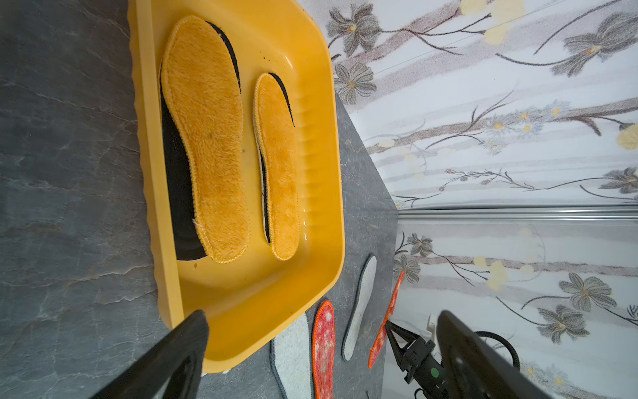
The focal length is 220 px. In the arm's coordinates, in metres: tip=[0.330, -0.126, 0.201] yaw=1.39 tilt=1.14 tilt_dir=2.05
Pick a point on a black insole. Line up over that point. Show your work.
Black insole: pixel (189, 248)
Spot straight below the gripper: (180, 287)
Offset right in the image ≈ 0.033 m
Offset up in the image ≈ 0.019 m
Image right, in the arm's axes = (cos(yaw), sin(yaw)) = (cos(1.39), sin(1.39)) = (0.180, 0.984)
Image up, in the arm's axes = (-sin(yaw), cos(yaw)) = (-0.984, 0.180)
Move = offset right × image right + offset up × image up = 0.033 × (0.180, 0.984) + 0.019 × (-0.984, 0.180) = (-0.013, 0.036) m
New position = tip + move = (0.330, -0.126) + (-0.013, 0.036) = (0.317, -0.090) m
Distance to move = √((-0.013)² + 0.036²) = 0.038 m
Lined up before moving (within 0.02 m)? 0.038 ≥ 0.02, so no
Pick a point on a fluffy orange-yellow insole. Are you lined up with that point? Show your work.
Fluffy orange-yellow insole: pixel (200, 87)
Spot straight below the gripper: (180, 287)
Offset right in the image ≈ 0.024 m
Offset up in the image ≈ 0.162 m
Image right, in the arm's axes = (cos(yaw), sin(yaw)) = (cos(1.39), sin(1.39)) = (0.180, 0.984)
Image up, in the arm's axes = (-sin(yaw), cos(yaw)) = (-0.984, 0.180)
Move = offset right × image right + offset up × image up = 0.024 × (0.180, 0.984) + 0.162 × (-0.984, 0.180) = (-0.155, 0.053) m
New position = tip + move = (0.330, -0.126) + (-0.155, 0.053) = (0.175, -0.073) m
Distance to move = √((-0.155)² + 0.053²) = 0.164 m
Lined up (within 0.02 m)? 0.164 ≥ 0.02, so no
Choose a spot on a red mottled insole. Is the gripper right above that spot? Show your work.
Red mottled insole: pixel (324, 320)
Spot straight below the gripper: (180, 287)
Offset right in the image ≈ 0.287 m
Offset up in the image ≈ -0.122 m
Image right, in the arm's axes = (cos(yaw), sin(yaw)) = (cos(1.39), sin(1.39)) = (0.180, 0.984)
Image up, in the arm's axes = (-sin(yaw), cos(yaw)) = (-0.984, 0.180)
Move = offset right × image right + offset up × image up = 0.287 × (0.180, 0.984) + (-0.122) × (-0.984, 0.180) = (0.172, 0.260) m
New position = tip + move = (0.330, -0.126) + (0.172, 0.260) = (0.502, 0.134) m
Distance to move = √(0.172² + 0.260²) = 0.312 m
Lined up (within 0.02 m)? 0.312 ≥ 0.02, so no
